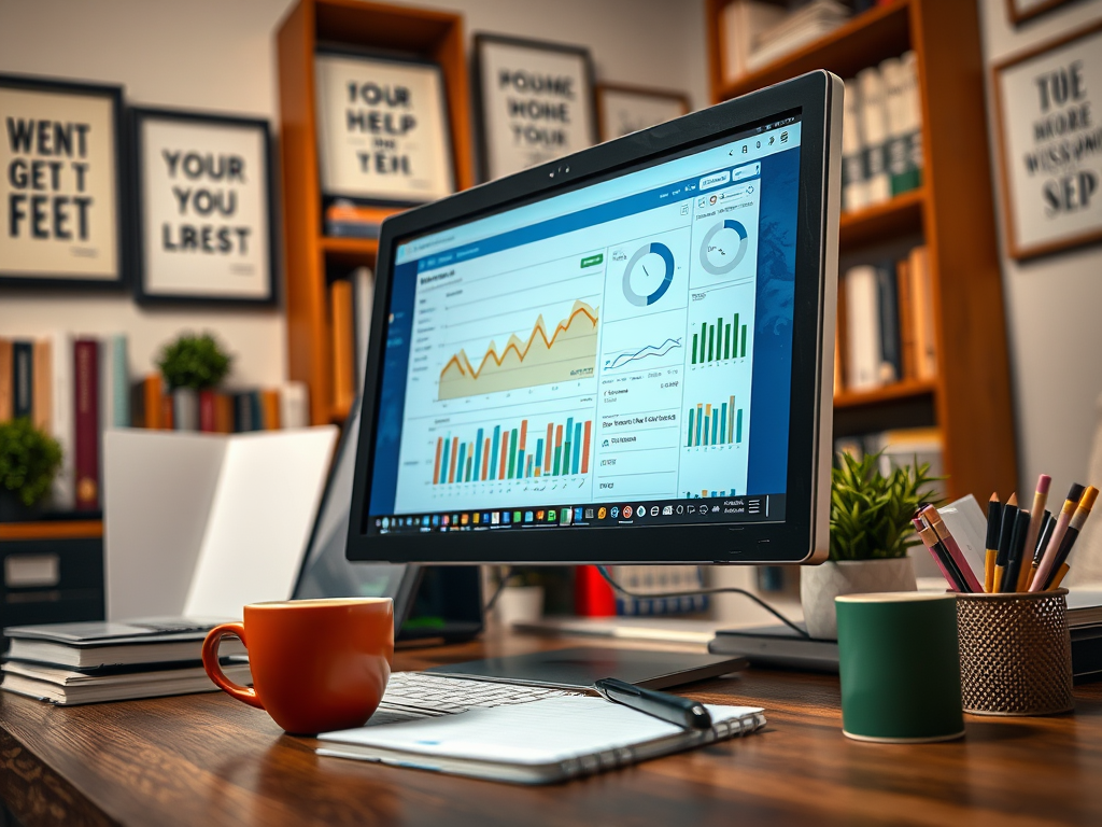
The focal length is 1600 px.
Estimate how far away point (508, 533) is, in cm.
123.3
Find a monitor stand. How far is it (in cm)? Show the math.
Pixel: (596, 669)
Edge pixels: (426, 671), (744, 667)
Size in the image = √((744 − 426)² + (671 − 667)²) = 318 px
Real size ≈ 23.8 cm
Distance from the camera = focal length × real size ÷ size in the image = 1600 × 23.8 ÷ 318 = 119.7 cm
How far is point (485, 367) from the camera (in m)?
1.288
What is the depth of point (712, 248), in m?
1.124
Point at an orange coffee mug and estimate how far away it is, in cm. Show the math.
Pixel: (311, 659)
Edge pixels: (202, 663), (393, 655)
Size in the image = √((393 − 202)² + (663 − 655)²) = 191 px
Real size ≈ 11.8 cm
Distance from the camera = focal length × real size ÷ size in the image = 1600 × 11.8 ÷ 191 = 98.8 cm
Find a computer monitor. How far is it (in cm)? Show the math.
Pixel: (616, 350)
Edge pixels: (348, 552), (836, 186)
Size in the image = √((836 − 348)² + (552 − 186)²) = 610 px
Real size ≈ 44.8 cm
Distance from the camera = focal length × real size ÷ size in the image = 1600 × 44.8 ÷ 610 = 117.5 cm
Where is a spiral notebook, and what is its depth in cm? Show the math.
Pixel: (536, 738)
Edge pixels: (318, 751), (764, 725)
Size in the image = √((764 − 318)² + (751 − 725)²) = 447 px
Real size ≈ 25.8 cm
Distance from the camera = focal length × real size ÷ size in the image = 1600 × 25.8 ÷ 447 = 92.3 cm
